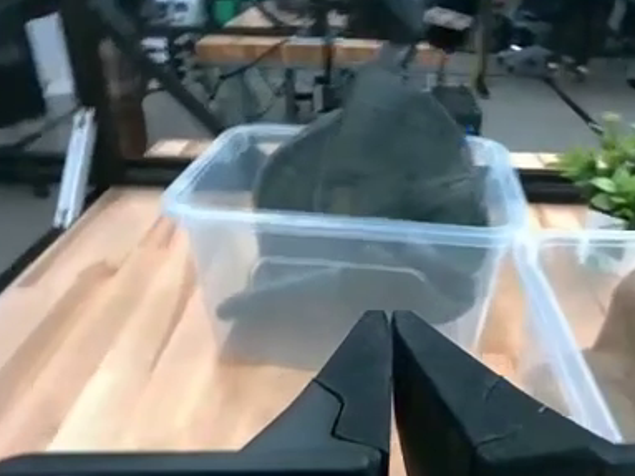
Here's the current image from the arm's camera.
[INFO] which farther pixel (x=524, y=72) or pixel (x=229, y=20): pixel (x=524, y=72)
[INFO] est. distance pixel (x=50, y=204) to pixel (x=468, y=329) (millimetres): 539
[INFO] pixel (x=196, y=430) distance to camera (millimetres): 387
